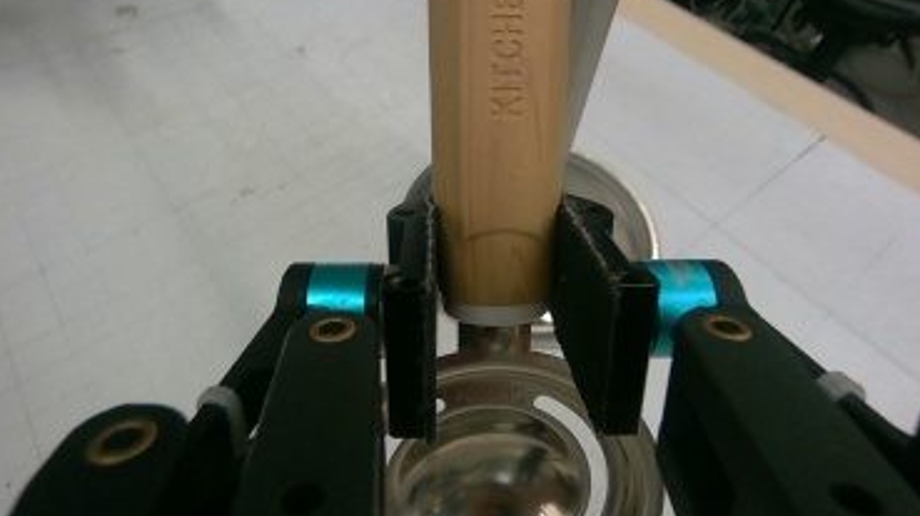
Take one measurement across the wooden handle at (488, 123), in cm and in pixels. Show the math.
True size ≈ 2.3 cm
Edge pixels: (432, 123), (564, 123)
Size in pixels = 564 - 432 = 132 px
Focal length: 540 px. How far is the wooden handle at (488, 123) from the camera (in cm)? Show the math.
Depth = focal length · true size / size in pixels = 540 · 2.3 / 132 = 9.4 cm
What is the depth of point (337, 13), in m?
0.447
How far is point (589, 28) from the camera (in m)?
0.212
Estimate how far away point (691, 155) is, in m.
0.353
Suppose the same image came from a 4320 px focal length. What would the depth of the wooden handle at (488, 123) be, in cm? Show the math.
Depth = focal length · true size / size in pixels = 4320 · 2.3 / 132 = 75.3 cm
